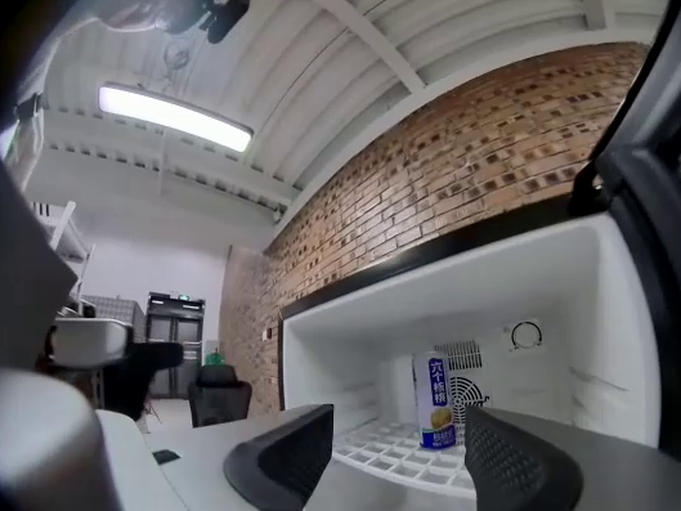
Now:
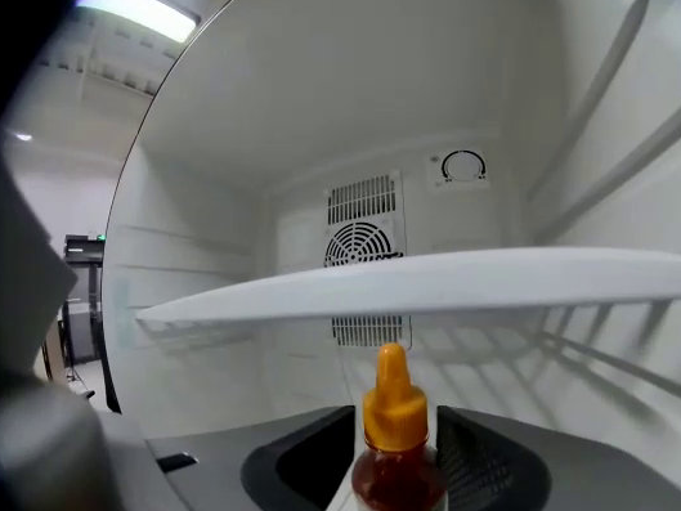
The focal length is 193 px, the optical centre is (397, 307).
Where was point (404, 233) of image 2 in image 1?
[490, 385]
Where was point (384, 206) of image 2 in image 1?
[474, 363]
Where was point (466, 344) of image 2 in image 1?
hidden
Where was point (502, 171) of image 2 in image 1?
[553, 339]
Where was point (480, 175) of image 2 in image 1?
[538, 342]
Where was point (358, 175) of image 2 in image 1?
[452, 338]
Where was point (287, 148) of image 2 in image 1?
[403, 327]
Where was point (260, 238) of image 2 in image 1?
[380, 372]
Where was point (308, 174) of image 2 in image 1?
[414, 333]
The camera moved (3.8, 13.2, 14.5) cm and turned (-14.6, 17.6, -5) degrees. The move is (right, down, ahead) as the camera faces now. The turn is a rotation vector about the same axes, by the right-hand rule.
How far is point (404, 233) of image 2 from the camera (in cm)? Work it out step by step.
In image 1: (490, 385)
Lens distortion: too large to triangulate
Estimated depth: about 19.5 cm
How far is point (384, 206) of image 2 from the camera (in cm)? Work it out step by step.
In image 1: (474, 363)
Lens distortion: too large to triangulate
Estimated depth: about 20.2 cm
